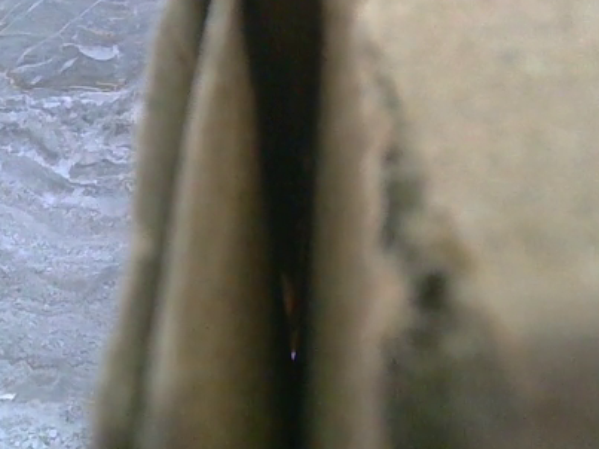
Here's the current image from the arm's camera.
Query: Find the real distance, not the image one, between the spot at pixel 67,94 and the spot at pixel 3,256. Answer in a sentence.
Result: The spot at pixel 67,94 and the spot at pixel 3,256 sit about 0.115 metres from each other.
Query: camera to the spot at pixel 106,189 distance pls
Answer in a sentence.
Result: From the look of it, the spot at pixel 106,189 is 0.307 metres from the camera.
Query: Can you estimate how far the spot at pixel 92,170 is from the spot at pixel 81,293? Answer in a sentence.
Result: The distance of the spot at pixel 81,293 from the spot at pixel 92,170 is about 0.076 metres.
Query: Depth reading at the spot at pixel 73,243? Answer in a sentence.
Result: The spot at pixel 73,243 lies at roughly 0.289 metres from the camera.
